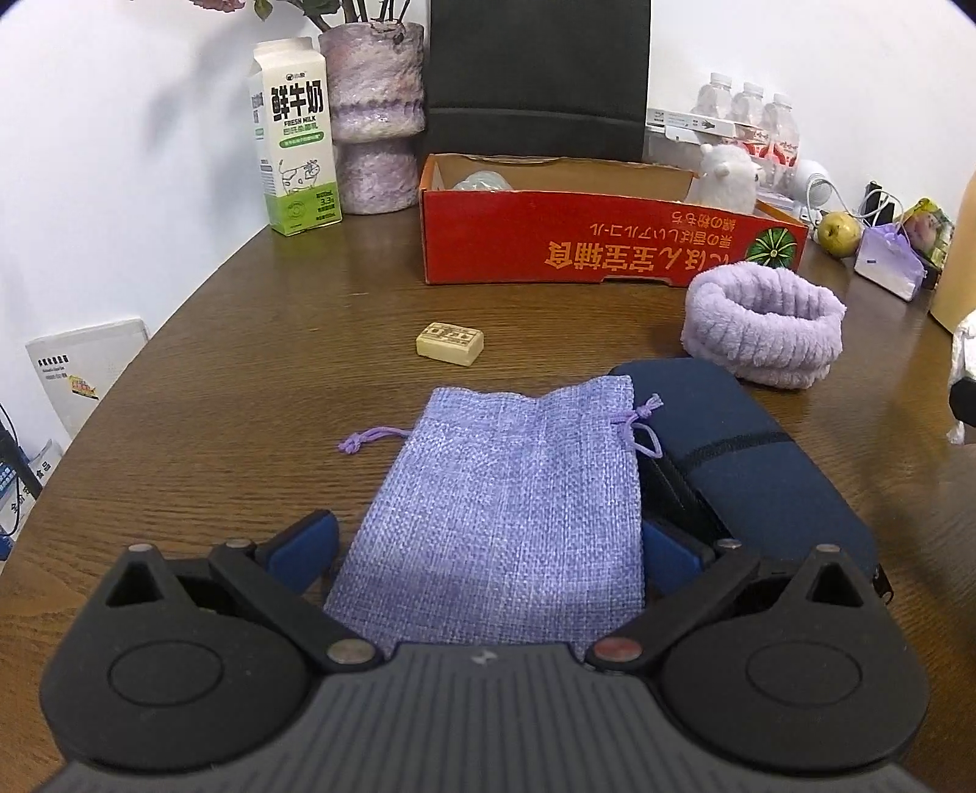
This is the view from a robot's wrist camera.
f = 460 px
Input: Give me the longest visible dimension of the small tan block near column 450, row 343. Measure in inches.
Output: 1.4 in.
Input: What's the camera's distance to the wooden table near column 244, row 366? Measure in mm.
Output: 241 mm.
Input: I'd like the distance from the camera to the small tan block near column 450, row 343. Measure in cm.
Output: 23.6 cm.
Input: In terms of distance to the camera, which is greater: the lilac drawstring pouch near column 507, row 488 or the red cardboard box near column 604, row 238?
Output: The red cardboard box.
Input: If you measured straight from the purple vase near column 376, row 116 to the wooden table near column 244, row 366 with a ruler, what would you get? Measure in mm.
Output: 338 mm.
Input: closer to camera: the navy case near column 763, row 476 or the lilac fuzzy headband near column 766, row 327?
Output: The navy case.
